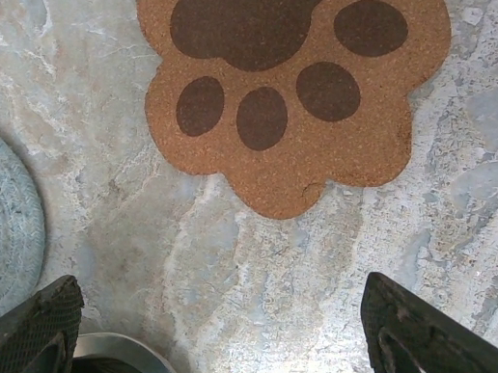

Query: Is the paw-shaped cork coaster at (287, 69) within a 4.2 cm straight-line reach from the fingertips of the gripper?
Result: No.
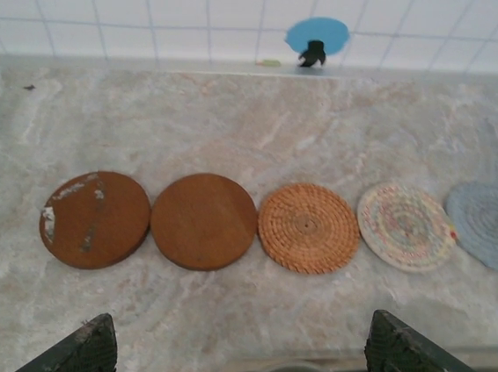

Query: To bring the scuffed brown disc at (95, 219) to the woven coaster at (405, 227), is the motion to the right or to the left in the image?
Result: Right.
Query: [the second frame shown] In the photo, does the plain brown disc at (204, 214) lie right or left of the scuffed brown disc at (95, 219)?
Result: Right.
